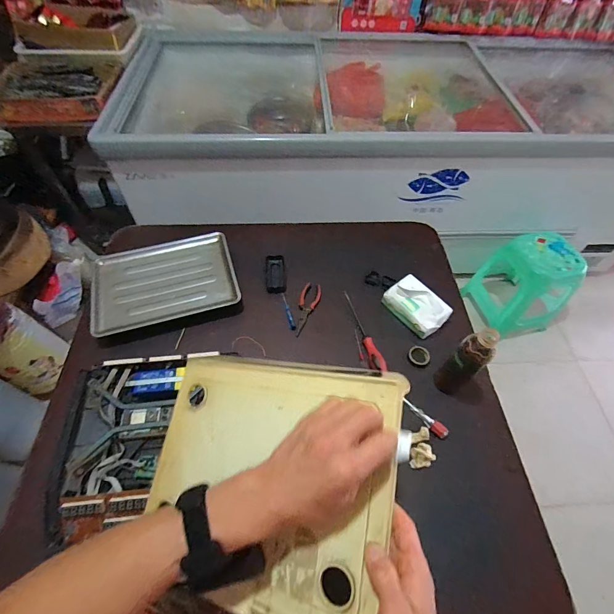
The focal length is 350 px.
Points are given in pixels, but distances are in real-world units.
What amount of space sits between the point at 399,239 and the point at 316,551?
0.833m

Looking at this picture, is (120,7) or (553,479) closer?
(553,479)

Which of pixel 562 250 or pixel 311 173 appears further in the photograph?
pixel 311 173

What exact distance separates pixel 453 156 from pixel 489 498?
4.456 feet

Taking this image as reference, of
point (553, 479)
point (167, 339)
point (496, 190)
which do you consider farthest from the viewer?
point (496, 190)

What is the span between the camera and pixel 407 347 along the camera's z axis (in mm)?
822

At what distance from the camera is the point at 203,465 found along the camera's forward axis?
0.436m

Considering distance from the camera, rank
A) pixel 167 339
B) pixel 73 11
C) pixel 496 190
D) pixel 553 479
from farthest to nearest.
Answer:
pixel 73 11, pixel 496 190, pixel 553 479, pixel 167 339

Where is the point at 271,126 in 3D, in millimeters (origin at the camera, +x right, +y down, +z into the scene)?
(-192, -981, 1876)

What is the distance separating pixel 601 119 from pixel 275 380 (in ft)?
6.927

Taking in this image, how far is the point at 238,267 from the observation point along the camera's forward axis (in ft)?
2.949

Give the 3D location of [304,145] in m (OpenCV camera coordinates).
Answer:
(-0.010, -0.740, 1.588)

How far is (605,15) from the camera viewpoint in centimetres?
174.9

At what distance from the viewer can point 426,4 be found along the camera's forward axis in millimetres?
1763

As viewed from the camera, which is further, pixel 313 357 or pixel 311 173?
pixel 311 173

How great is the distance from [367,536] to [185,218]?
1.544m

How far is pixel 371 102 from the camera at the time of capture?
5.925ft

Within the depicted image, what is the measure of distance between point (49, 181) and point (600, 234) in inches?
107.38

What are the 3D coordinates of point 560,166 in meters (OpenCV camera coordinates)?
(1.062, -0.589, 1.452)

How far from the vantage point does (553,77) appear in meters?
1.895

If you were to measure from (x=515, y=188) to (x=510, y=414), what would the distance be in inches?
39.25

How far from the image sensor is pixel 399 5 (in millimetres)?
1802

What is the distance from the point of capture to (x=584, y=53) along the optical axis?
184.5 centimetres
